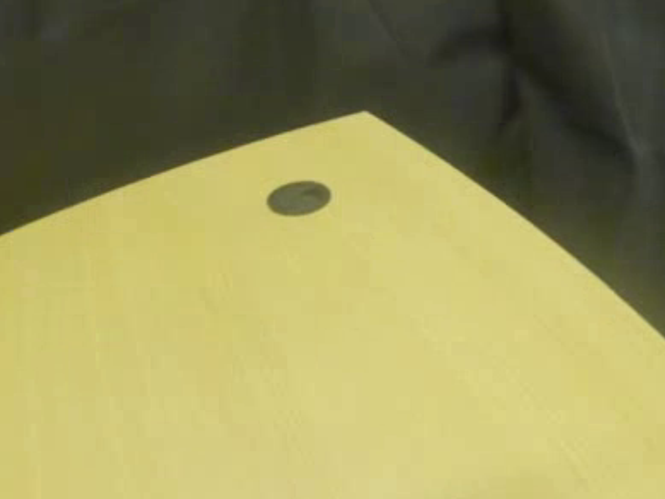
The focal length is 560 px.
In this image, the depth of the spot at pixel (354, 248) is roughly forty-one centimetres.
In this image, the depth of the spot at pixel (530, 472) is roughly twenty-four centimetres.
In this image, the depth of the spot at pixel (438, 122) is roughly seventy-one centimetres.
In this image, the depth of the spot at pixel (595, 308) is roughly thirty-three centimetres.
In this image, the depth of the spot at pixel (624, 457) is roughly twenty-four centimetres.
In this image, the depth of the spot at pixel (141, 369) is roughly thirty-three centimetres.
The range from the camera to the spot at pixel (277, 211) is forty-seven centimetres.
